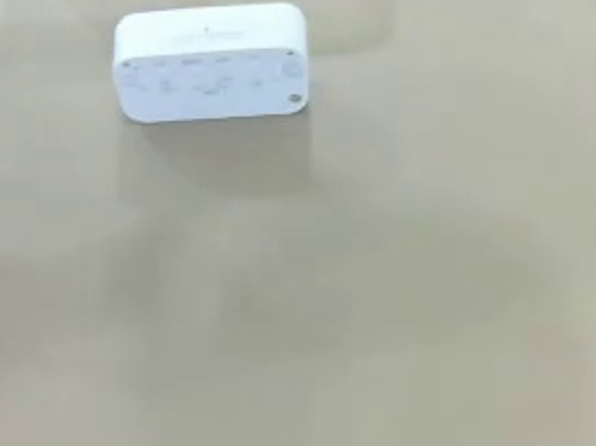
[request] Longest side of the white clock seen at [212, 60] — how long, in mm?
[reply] approx. 133 mm
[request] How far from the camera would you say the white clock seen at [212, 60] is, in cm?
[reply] approx. 52.0 cm
